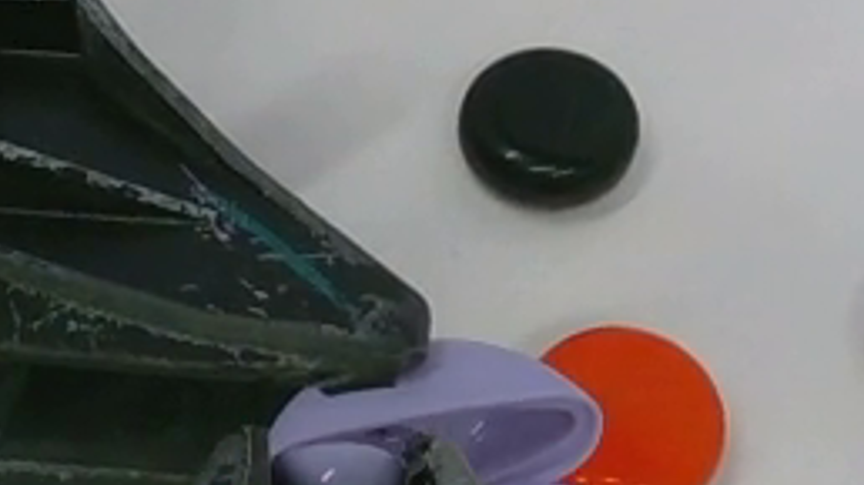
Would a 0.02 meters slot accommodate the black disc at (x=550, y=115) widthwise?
no
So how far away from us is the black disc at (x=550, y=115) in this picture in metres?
0.35 meters
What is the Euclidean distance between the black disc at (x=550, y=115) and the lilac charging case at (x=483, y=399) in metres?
0.20 meters
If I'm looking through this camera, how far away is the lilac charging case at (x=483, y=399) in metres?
0.17 meters
